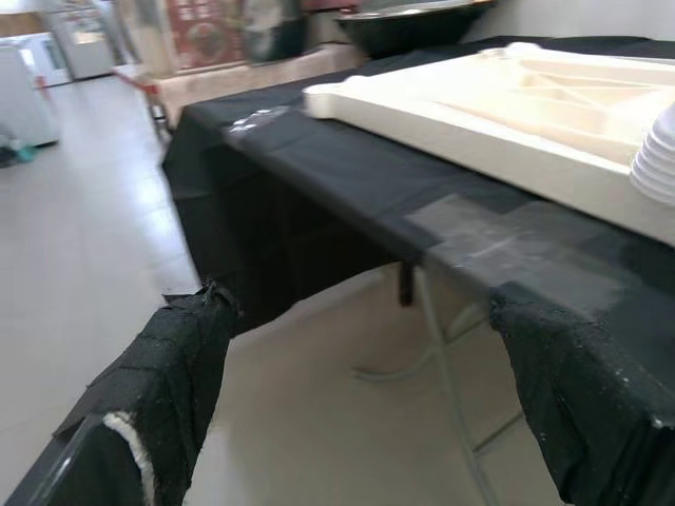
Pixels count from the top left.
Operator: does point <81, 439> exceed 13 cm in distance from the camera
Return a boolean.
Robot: False
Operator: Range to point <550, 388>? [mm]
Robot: 80 mm
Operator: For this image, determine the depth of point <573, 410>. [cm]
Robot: 7.4 cm
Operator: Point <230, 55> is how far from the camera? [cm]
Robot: 114.3 cm
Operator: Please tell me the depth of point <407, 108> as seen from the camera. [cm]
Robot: 47.8 cm
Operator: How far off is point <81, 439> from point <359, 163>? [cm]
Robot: 40.1 cm
